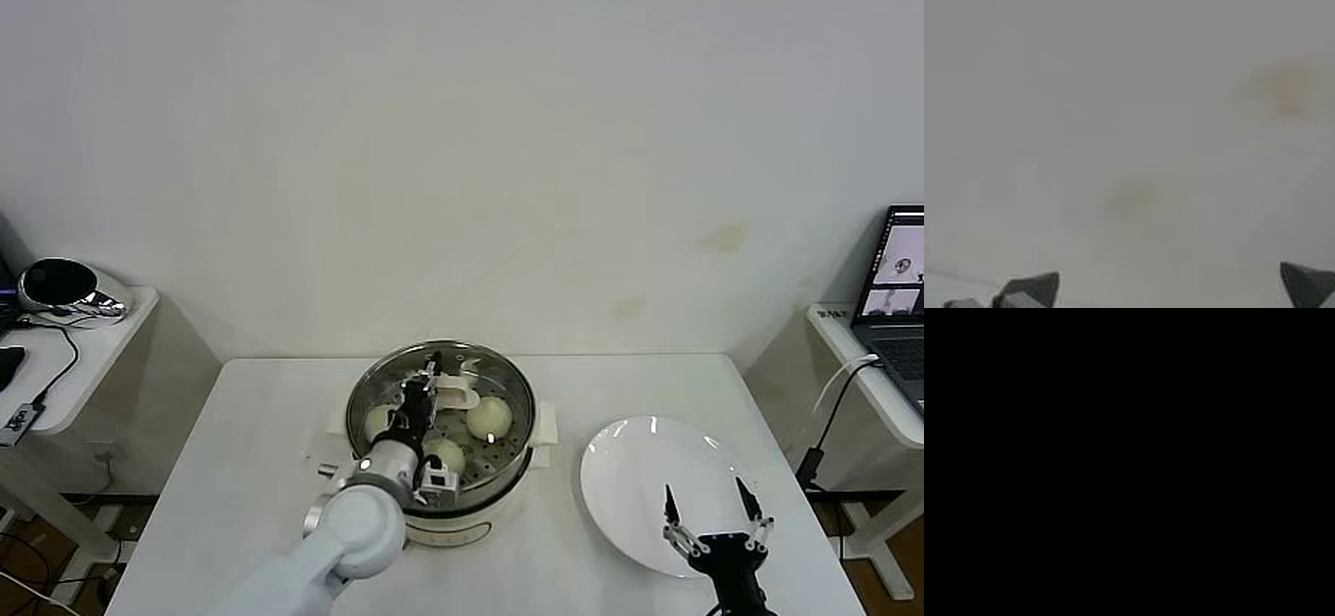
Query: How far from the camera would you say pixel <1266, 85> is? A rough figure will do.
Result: around 0.67 metres
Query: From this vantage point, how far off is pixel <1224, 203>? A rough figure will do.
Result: around 0.68 metres
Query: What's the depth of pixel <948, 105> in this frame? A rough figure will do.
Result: around 0.67 metres
